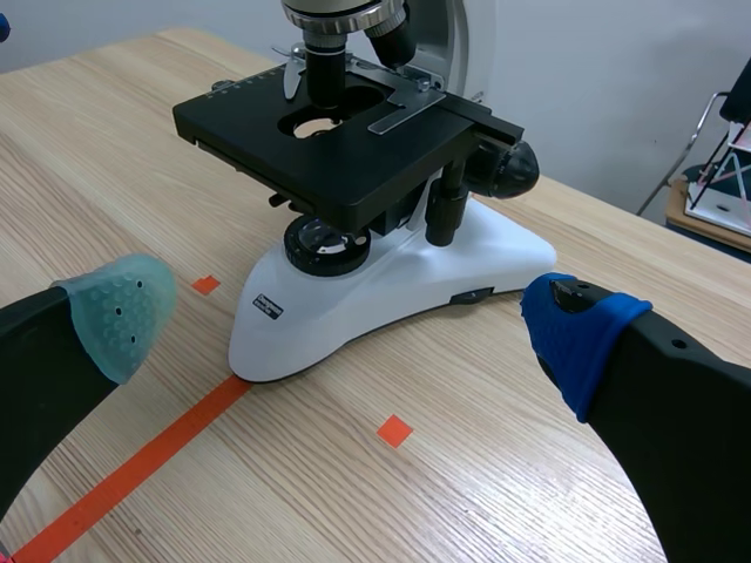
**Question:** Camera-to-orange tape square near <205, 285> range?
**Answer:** Approx. 41.4 centimetres.

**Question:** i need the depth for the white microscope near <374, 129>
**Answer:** Approx. 25.9 centimetres.

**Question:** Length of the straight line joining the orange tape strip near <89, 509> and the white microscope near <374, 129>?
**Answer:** Approx. 29.0 centimetres.

